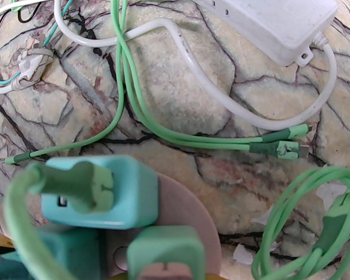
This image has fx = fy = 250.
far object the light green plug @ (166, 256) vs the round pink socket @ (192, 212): the round pink socket
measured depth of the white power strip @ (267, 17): 13 cm
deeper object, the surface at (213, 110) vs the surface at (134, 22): the surface at (134, 22)
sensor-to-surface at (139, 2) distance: 19 cm
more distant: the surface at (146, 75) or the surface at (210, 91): the surface at (146, 75)
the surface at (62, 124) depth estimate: 17 cm
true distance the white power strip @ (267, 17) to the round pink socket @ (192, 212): 12 cm
